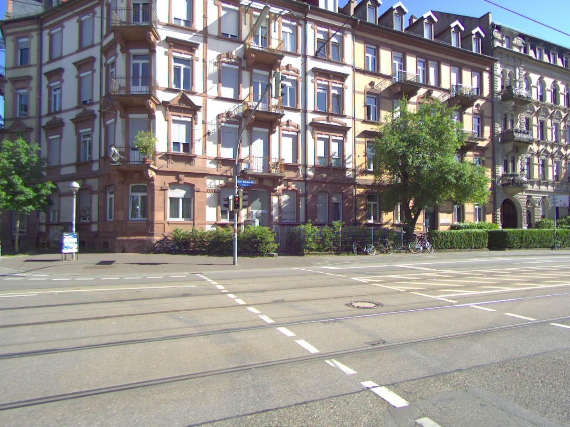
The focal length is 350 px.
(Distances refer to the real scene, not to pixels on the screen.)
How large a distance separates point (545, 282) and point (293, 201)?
15.3m

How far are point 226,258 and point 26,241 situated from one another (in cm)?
1688

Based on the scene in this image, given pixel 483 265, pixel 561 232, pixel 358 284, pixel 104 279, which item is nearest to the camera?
pixel 358 284

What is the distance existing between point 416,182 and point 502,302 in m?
15.8

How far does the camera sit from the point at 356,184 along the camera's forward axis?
25453mm

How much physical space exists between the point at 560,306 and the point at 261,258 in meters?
11.5

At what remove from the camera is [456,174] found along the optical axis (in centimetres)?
1999

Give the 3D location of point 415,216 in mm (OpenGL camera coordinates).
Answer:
(8406, -163, -22892)

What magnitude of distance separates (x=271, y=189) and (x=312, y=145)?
164 inches

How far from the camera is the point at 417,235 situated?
23664mm

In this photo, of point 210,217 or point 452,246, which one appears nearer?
point 210,217

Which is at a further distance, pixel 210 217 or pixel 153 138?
pixel 210 217

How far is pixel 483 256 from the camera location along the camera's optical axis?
18.4 meters

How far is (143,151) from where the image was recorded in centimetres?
1859

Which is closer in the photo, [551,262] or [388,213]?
[551,262]

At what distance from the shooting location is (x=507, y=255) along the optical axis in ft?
61.5

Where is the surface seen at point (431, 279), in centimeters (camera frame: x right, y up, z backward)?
(434, -187, -1052)

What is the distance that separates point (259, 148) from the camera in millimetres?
22488

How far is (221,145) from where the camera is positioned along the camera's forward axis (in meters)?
21.4

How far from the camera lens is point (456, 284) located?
31.2ft

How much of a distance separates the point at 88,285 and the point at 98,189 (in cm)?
1386

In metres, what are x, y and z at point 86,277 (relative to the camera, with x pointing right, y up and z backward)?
(-6.36, -1.97, -11.04)

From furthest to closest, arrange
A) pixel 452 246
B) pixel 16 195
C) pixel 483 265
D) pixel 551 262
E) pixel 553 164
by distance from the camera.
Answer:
pixel 553 164 > pixel 452 246 > pixel 16 195 > pixel 551 262 > pixel 483 265
